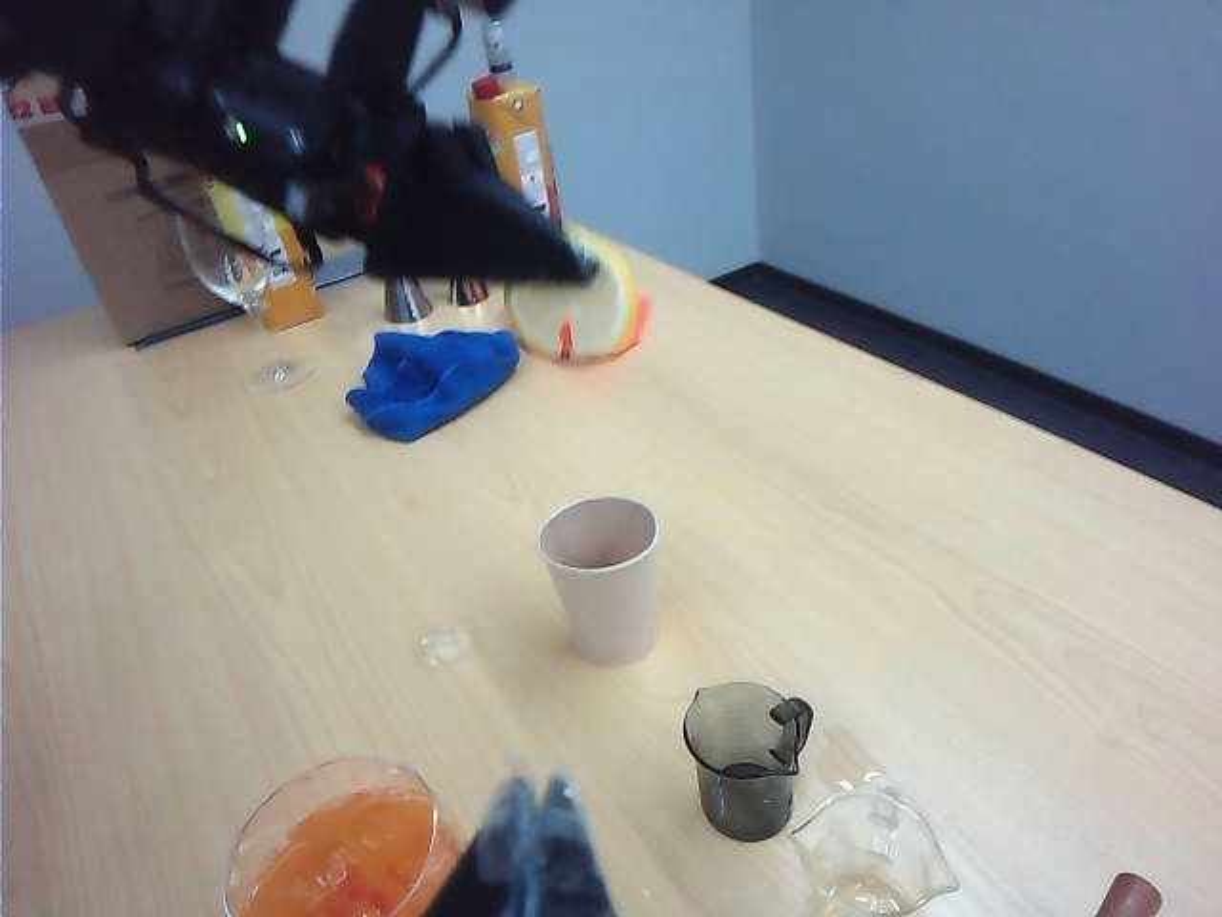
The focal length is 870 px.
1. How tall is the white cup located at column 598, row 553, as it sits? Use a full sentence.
In this pose, the height of the white cup located at column 598, row 553 is 0.093 m.
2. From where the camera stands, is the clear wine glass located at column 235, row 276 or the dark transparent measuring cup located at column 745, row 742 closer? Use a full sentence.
Between the clear wine glass located at column 235, row 276 and the dark transparent measuring cup located at column 745, row 742, the lens is nearest to the dark transparent measuring cup.
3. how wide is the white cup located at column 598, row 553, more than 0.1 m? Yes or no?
No.
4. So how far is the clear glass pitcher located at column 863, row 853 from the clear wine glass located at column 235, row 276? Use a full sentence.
The clear glass pitcher located at column 863, row 853 and the clear wine glass located at column 235, row 276 are 0.930 m apart.
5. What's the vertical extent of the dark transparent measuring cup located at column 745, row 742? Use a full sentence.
In this pose, the height of the dark transparent measuring cup located at column 745, row 742 is 0.061 m.
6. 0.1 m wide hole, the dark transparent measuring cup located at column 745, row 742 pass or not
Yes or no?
Yes.
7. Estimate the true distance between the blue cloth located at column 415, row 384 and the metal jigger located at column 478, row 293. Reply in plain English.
Straight-line distance, the blue cloth located at column 415, row 384 to the metal jigger located at column 478, row 293: 0.250 m.
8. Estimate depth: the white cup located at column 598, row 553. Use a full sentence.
From the viewpoint of this photo, the white cup located at column 598, row 553 is 0.575 m away.
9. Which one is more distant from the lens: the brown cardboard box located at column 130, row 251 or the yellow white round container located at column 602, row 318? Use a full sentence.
Of the two, the brown cardboard box located at column 130, row 251 and the yellow white round container located at column 602, row 318, the farther is the brown cardboard box.
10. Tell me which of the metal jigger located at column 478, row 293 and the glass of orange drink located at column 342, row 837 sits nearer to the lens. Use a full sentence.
From the camera's viewpoint, the closer of the metal jigger located at column 478, row 293 and the glass of orange drink located at column 342, row 837 is the glass of orange drink.
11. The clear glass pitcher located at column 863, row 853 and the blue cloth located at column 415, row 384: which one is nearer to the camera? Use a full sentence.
For the clear glass pitcher located at column 863, row 853 versus the blue cloth located at column 415, row 384, closer to the camera is the clear glass pitcher.
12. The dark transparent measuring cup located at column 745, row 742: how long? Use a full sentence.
The longest side of the dark transparent measuring cup located at column 745, row 742 is approximately 0.078 m.
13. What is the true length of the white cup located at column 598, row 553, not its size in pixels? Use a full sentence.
Lengthwise, the white cup located at column 598, row 553 comes in at around 0.107 m.
